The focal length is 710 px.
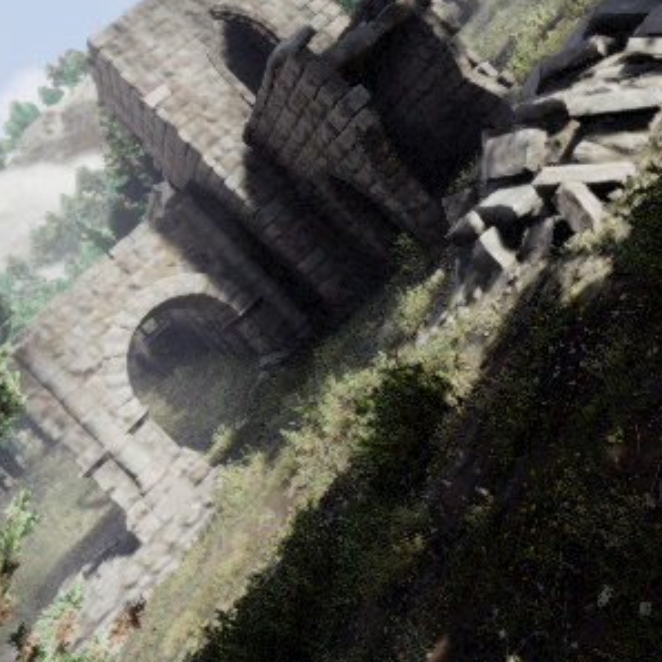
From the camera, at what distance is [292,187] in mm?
18134

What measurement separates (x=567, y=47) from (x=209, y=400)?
64.0 ft

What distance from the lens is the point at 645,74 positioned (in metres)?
8.37

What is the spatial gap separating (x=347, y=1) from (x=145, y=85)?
167 feet

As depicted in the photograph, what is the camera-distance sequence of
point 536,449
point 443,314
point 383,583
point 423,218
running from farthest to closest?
1. point 423,218
2. point 443,314
3. point 383,583
4. point 536,449

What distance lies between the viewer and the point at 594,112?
8.38m

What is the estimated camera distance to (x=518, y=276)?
360 inches

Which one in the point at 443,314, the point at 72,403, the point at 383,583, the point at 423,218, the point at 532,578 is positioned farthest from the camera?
the point at 72,403

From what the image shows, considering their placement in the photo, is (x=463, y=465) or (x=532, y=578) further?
(x=463, y=465)

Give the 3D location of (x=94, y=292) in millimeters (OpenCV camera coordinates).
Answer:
(-6354, -1189, 19258)

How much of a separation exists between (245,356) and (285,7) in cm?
1529

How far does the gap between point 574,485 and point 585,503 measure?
9.9 inches

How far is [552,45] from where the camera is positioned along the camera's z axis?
51.1 feet

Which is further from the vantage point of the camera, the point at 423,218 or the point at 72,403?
the point at 72,403

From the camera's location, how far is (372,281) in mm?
18632

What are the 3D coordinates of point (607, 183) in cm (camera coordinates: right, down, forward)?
(309, -169, 776)

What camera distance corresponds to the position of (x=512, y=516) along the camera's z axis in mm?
5882

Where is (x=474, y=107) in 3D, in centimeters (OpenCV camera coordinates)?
(324, -508, 1536)

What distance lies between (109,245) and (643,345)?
199 feet

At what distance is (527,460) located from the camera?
6.13 m

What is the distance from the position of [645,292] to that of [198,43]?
49.6 feet

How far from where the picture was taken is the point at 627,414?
5.41 m

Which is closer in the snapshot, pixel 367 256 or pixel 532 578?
pixel 532 578
